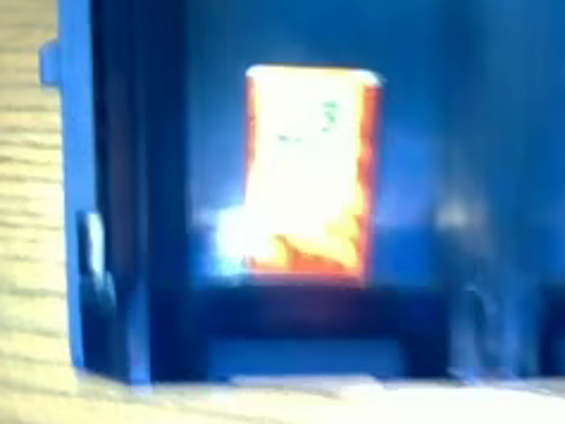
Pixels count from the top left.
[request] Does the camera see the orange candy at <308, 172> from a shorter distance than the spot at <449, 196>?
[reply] Yes.
